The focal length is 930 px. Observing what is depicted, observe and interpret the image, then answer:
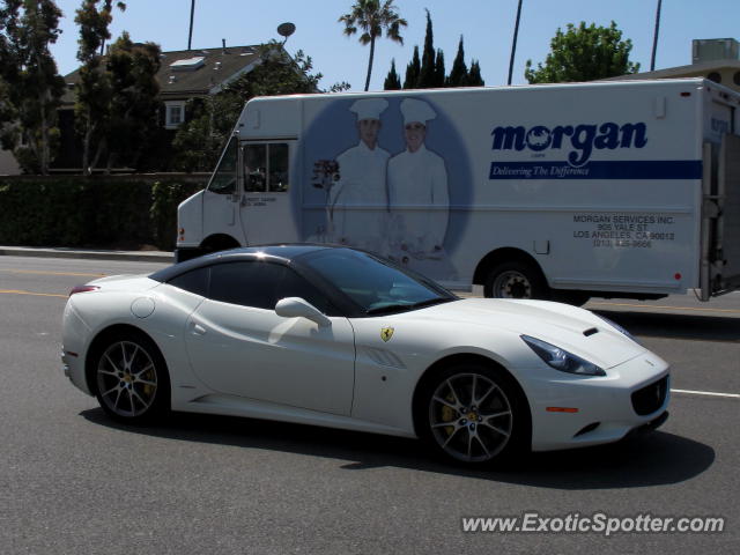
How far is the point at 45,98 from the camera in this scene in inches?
1346

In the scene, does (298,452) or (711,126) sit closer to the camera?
(298,452)

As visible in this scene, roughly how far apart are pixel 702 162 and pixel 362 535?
27.6 ft

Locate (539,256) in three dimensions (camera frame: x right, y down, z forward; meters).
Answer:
(2.27, -0.29, 12.41)

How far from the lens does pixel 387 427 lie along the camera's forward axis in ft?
18.7

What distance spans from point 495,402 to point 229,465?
167 cm

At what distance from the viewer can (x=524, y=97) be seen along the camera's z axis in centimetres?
1237

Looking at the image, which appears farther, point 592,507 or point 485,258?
point 485,258

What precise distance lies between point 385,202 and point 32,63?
2485cm

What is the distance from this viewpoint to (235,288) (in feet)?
21.4

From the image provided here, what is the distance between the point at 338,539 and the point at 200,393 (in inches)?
88.2

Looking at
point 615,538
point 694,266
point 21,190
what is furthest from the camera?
point 21,190

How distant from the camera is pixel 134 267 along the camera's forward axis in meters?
23.3

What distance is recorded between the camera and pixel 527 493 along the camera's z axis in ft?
16.5

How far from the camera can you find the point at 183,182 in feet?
94.0

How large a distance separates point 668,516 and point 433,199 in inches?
348

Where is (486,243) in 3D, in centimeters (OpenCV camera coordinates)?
(160, -47, 1280)

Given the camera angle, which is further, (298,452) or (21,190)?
(21,190)

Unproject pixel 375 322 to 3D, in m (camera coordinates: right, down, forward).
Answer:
(0.03, 0.28, 5.84)

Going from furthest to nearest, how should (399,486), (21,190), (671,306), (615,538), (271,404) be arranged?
(21,190) > (671,306) > (271,404) > (399,486) > (615,538)

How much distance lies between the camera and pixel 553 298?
1263 centimetres

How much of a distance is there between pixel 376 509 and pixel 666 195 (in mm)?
7931

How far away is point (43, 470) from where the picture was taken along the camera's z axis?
5566 mm
